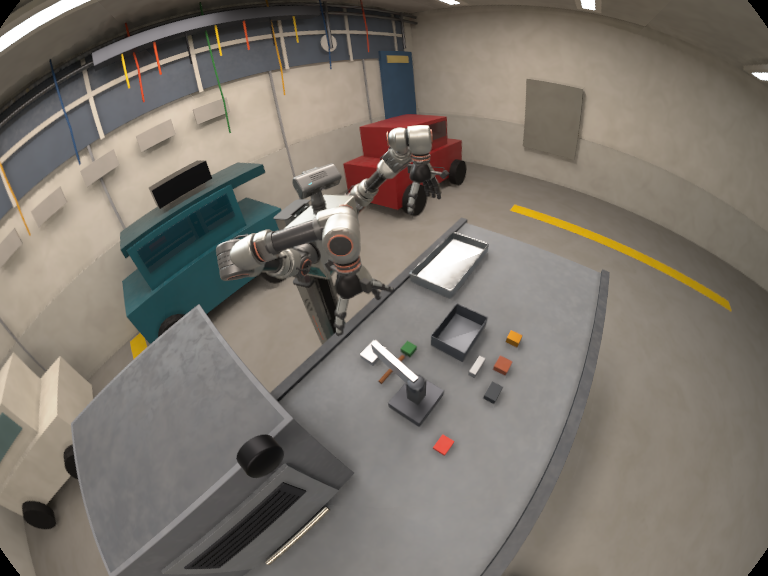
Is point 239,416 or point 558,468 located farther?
point 558,468

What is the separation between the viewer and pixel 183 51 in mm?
1694

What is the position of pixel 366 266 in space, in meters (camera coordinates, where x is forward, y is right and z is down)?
(2.990, -0.188, -0.231)

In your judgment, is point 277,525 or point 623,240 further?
point 623,240

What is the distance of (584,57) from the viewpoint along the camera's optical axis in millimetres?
2540

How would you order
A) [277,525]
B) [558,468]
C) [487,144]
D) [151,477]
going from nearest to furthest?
[151,477]
[277,525]
[558,468]
[487,144]

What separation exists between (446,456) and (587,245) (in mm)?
3381

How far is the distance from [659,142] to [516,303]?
184.98 inches

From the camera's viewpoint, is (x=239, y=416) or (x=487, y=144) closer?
(x=239, y=416)

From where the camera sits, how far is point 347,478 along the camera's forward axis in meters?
0.77

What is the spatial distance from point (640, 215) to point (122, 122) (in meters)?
7.55

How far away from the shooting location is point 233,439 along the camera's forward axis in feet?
1.29

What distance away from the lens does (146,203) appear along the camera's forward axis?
2257 mm

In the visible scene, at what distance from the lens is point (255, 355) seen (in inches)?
88.23

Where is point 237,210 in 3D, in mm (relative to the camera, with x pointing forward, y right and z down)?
(2394, -1425, -754)

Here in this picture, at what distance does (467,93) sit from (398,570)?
620.9cm

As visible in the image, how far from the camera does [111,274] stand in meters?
2.11

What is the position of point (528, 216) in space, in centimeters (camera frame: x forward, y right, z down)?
(348.1, 202.9, -100.4)

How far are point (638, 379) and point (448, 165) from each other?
3878mm

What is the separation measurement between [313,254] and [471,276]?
2.762 feet

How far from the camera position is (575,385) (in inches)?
35.74

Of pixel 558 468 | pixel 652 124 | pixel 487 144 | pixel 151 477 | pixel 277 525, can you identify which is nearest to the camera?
pixel 151 477

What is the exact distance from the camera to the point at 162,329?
1983 mm
